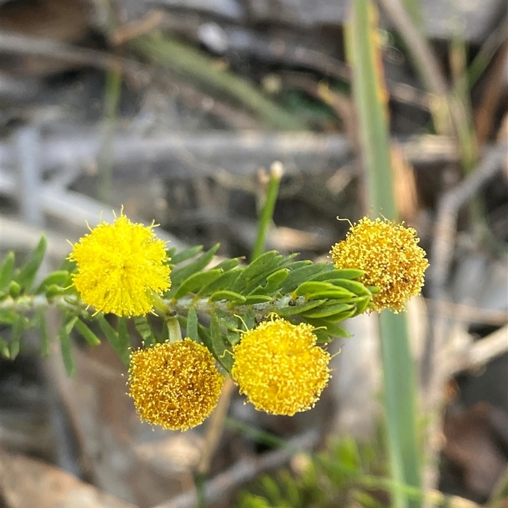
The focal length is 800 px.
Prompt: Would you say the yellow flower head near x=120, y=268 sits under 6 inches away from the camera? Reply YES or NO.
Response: YES.

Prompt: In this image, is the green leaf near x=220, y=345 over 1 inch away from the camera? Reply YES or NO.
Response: YES.

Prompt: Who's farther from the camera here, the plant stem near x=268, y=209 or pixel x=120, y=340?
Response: plant stem near x=268, y=209

